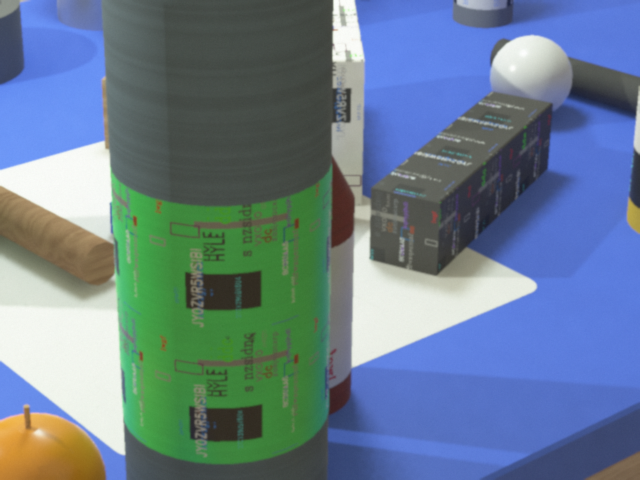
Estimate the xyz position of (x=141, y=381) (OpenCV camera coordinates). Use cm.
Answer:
(-7.2, 5.7, 66.3)

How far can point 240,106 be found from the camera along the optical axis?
0.60m

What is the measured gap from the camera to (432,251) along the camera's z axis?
89.4cm

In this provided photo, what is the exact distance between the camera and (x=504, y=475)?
734 millimetres

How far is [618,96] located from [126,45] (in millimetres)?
578

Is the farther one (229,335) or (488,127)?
(488,127)

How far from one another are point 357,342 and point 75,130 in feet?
1.09

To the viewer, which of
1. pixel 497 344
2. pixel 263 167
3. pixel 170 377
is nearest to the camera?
pixel 263 167

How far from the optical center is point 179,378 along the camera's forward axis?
650 millimetres

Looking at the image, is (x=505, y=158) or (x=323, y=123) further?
(x=505, y=158)

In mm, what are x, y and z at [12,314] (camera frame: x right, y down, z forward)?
(-161, 39, 857)

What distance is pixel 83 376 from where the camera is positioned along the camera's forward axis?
2.631 feet

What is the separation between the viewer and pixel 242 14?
58.2 cm

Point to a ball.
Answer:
(532,70)

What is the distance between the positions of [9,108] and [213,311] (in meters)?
0.53

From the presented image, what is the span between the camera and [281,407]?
661 mm

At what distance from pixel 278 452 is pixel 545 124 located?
15.92 inches

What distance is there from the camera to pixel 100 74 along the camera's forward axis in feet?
3.86
